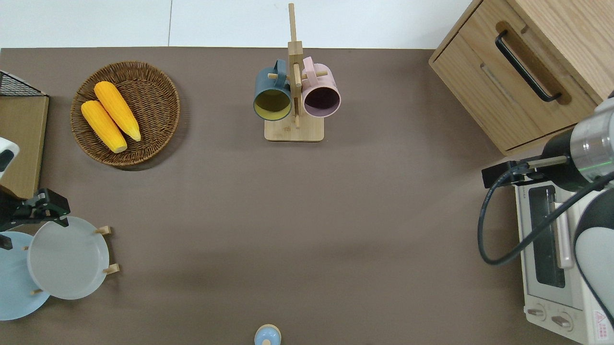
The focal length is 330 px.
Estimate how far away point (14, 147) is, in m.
0.448
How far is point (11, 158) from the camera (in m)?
0.446
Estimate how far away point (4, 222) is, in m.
0.461
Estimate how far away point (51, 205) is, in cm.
51.1
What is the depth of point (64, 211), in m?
0.540
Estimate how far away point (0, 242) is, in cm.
53.8
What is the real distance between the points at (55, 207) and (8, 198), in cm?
6.4
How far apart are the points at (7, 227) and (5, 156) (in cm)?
13.9
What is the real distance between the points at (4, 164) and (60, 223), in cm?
16.0
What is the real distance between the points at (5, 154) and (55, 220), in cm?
15.5
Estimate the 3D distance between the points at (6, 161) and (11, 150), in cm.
1.6
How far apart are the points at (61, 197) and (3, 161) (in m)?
0.121
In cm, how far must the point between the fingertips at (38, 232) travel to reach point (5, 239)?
4.4
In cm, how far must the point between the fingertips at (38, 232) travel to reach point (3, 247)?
4.8
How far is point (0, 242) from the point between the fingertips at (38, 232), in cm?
4.9
